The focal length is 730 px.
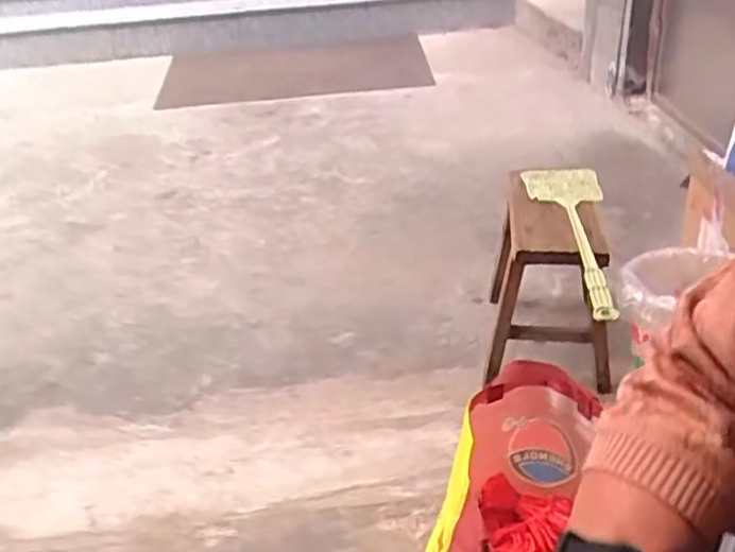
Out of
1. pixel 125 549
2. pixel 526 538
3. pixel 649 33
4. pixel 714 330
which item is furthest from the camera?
pixel 649 33

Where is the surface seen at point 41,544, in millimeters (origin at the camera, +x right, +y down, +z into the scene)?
(-467, 384, 1043)

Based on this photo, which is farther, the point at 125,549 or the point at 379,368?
the point at 379,368

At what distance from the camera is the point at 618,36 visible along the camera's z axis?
2.11 metres

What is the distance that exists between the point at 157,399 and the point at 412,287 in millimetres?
556

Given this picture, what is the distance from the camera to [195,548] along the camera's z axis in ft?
3.36

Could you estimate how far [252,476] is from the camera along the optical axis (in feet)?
3.74

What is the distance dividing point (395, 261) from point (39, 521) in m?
0.86

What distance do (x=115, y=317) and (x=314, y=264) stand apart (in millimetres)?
449

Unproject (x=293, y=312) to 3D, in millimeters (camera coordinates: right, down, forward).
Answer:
(-152, 76, 1502)

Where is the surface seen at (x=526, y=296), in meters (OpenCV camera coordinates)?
(0.314, 0.041, 1.438)

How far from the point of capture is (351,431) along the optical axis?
3.984ft

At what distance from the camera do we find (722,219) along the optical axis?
4.436 feet

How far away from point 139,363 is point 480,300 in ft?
2.26

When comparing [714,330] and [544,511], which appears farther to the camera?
[544,511]

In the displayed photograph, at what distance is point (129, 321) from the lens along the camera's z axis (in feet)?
5.14

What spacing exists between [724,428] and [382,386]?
3.214 feet

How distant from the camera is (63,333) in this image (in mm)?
1531

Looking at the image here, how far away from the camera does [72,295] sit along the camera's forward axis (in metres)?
1.62

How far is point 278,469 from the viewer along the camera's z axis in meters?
1.14

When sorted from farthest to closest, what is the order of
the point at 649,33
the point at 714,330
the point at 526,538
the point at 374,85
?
the point at 374,85 → the point at 649,33 → the point at 526,538 → the point at 714,330

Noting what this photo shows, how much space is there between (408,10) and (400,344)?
106.7cm

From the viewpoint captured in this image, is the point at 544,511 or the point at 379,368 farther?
the point at 379,368
